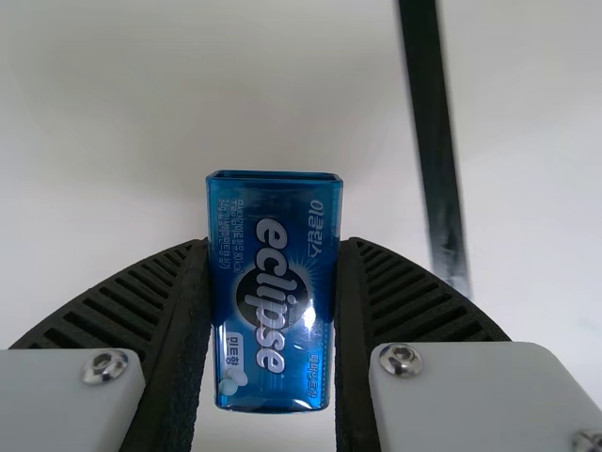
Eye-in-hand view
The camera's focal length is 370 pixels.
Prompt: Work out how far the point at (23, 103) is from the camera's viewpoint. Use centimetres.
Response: Approx. 16 centimetres

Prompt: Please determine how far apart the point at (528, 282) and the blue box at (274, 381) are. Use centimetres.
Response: Approx. 15 centimetres

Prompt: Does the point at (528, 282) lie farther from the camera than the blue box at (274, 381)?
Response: Yep

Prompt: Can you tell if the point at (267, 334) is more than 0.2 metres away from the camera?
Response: Nope

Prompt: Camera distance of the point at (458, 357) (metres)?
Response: Approx. 0.06 metres

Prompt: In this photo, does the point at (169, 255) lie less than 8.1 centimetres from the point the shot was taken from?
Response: Nope

